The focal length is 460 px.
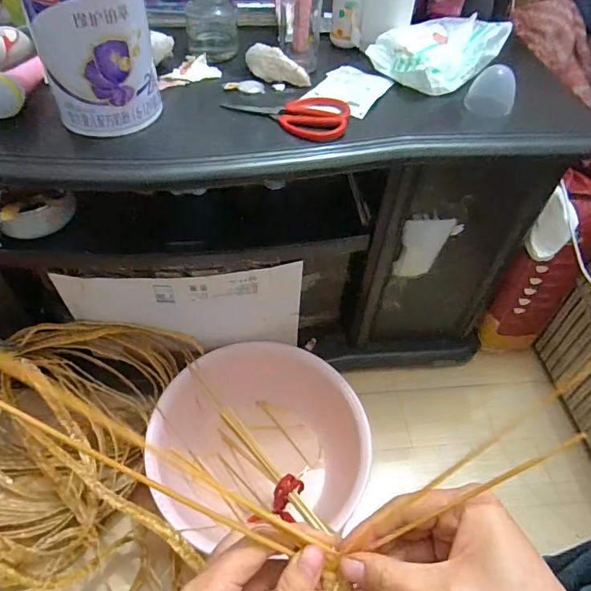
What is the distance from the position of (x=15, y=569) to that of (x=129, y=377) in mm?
317

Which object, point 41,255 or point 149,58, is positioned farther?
point 41,255

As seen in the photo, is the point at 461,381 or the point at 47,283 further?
the point at 461,381

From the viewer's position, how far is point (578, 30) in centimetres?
77.9

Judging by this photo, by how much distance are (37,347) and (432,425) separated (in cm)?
74.9

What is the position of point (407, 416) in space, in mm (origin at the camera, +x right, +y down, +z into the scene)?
(220, 240, 933)

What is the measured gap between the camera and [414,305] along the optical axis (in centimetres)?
87.8

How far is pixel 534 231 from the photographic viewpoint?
0.743 metres

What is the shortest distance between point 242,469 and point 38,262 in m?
0.495

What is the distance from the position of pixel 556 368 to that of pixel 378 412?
0.374 m

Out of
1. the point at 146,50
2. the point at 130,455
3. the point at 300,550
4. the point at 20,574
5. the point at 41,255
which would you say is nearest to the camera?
the point at 300,550

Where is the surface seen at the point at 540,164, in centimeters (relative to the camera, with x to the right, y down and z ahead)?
(35.0, -18.9, 67.1)

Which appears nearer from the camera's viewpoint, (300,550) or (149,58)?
(300,550)

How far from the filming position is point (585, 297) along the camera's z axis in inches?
33.52

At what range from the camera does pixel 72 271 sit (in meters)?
0.697

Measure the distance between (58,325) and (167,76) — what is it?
1.457ft

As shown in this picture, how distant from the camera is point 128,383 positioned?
82.3cm

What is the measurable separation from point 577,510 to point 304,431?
1.650 ft

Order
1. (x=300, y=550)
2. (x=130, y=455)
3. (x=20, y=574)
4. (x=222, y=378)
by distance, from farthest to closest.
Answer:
(x=222, y=378) > (x=130, y=455) > (x=20, y=574) > (x=300, y=550)

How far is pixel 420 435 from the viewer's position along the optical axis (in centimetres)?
93.0

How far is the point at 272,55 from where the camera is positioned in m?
0.612

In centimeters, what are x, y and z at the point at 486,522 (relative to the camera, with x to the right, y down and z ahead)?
(10.6, 12.6, 26.6)

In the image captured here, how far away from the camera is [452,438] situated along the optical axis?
93.3 cm
